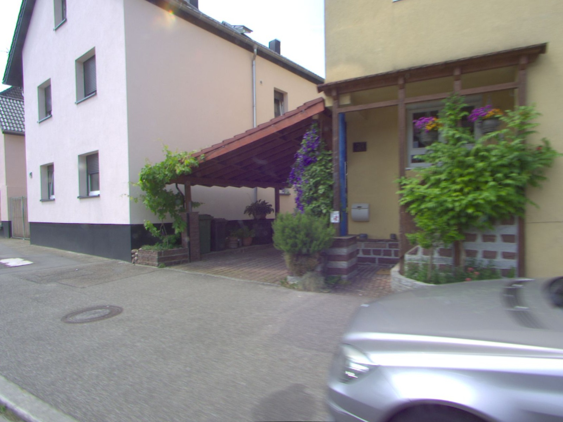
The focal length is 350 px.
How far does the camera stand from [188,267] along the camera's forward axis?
8.16 m

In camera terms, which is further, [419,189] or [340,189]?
[340,189]

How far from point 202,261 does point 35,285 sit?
348 centimetres

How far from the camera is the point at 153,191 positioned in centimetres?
850

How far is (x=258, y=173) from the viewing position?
10.3 m

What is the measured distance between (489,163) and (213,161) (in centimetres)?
596

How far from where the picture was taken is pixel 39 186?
44.2 ft

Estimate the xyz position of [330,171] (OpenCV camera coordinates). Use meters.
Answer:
(0.94, -0.72, 6.64)

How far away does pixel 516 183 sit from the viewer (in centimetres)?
452

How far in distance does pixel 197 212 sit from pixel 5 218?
14278 mm

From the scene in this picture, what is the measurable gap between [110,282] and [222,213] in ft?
16.0

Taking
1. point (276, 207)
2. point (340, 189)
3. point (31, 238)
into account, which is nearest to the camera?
point (340, 189)

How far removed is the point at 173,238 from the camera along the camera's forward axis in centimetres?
901

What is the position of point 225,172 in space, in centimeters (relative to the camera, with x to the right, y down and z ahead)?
(-153, -102, 957)

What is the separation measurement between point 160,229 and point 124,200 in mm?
1370

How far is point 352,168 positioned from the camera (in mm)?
7863

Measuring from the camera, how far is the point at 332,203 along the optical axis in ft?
21.6

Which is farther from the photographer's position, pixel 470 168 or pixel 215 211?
pixel 215 211

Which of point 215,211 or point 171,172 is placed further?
point 215,211

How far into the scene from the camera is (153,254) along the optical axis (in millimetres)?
8457

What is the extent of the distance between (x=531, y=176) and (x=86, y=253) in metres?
11.5

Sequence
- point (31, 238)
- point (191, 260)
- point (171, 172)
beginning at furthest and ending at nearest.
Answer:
point (31, 238) → point (191, 260) → point (171, 172)

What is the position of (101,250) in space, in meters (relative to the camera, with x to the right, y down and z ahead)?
(-5.21, 1.11, 10.18)
